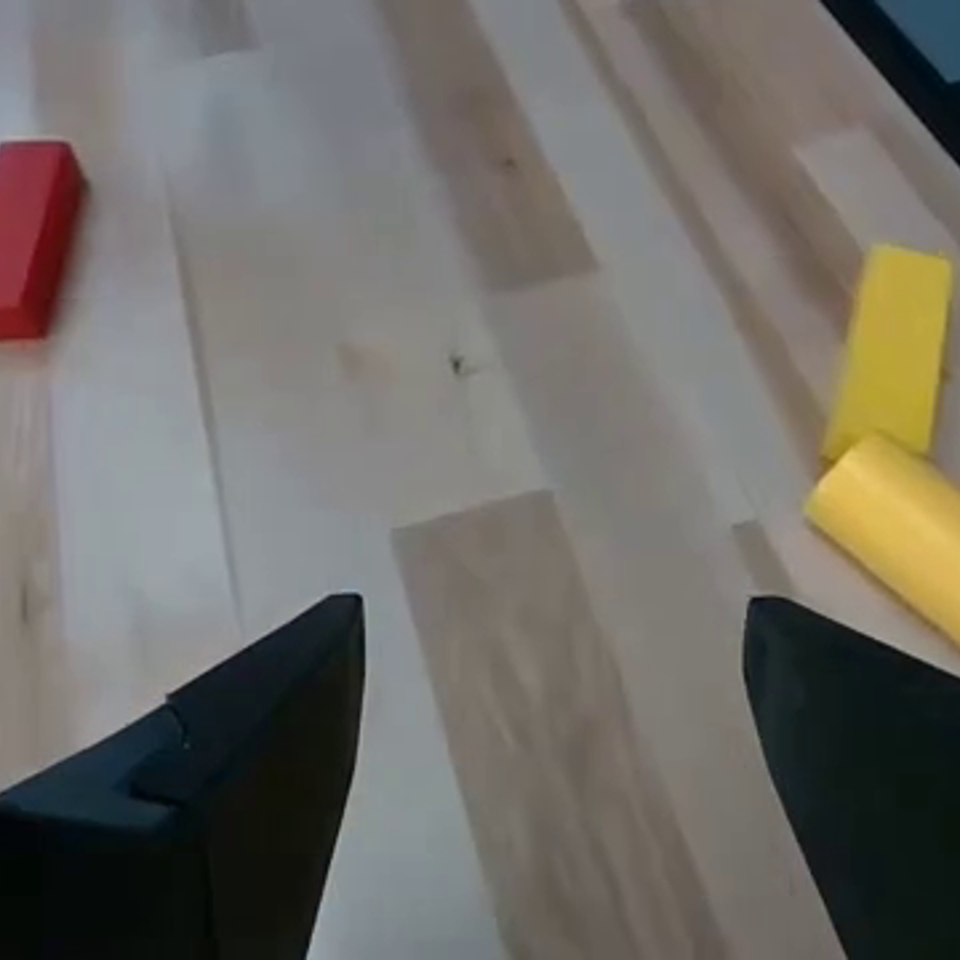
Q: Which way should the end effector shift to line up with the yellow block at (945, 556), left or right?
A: right
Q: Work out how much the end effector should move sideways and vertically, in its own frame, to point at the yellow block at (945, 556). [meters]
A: right 0.100, down 0.029
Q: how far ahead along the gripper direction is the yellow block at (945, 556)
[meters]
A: 0.090
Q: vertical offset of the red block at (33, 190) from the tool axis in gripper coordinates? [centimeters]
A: up 5.1
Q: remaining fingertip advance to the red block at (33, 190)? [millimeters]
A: 199
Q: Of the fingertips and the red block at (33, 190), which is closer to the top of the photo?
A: the red block at (33, 190)
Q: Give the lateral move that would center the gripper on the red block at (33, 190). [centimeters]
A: left 15.6
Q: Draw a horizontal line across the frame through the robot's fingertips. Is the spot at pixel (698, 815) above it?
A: no
